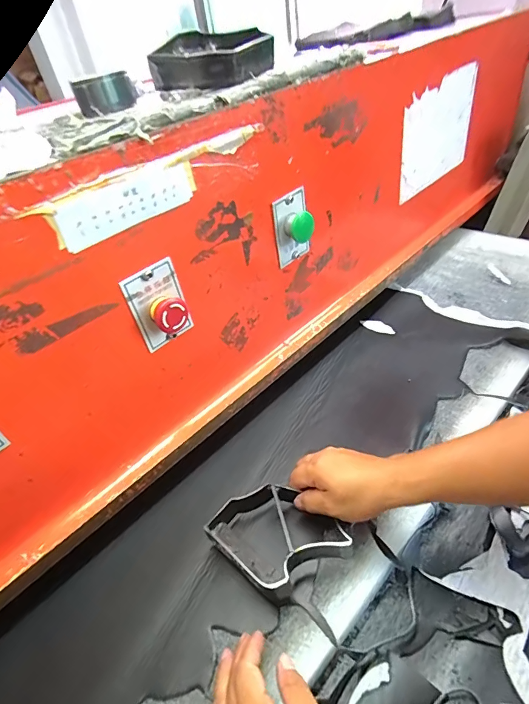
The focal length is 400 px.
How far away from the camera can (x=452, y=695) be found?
0.35m

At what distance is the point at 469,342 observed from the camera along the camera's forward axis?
652 mm

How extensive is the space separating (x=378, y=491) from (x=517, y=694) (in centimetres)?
19.2

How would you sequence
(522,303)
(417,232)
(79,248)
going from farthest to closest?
(417,232), (522,303), (79,248)

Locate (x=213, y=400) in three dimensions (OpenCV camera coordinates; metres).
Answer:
(-0.068, 0.066, 0.533)

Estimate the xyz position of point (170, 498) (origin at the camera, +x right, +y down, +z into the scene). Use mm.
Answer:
(-121, 191, 512)

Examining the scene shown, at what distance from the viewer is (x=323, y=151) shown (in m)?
0.51

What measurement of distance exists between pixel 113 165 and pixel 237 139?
13.8cm

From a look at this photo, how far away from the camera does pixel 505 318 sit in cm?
67.1

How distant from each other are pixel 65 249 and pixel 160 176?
108mm

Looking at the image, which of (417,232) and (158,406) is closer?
(158,406)

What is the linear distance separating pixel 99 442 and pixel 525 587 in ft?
1.51

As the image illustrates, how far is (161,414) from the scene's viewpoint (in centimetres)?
48.5

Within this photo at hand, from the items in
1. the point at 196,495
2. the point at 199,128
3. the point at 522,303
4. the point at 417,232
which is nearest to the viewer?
the point at 199,128

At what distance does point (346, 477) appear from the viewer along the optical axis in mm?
395

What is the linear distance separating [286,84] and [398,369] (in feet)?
1.37

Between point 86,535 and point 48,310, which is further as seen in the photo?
point 86,535

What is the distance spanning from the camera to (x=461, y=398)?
564mm

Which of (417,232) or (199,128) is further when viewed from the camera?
(417,232)

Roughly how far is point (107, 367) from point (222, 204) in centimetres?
21.2

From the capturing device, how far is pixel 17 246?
306mm

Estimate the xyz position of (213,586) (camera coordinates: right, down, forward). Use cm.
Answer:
(-5.4, 25.2, 42.3)

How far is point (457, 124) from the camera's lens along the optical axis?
2.401 feet
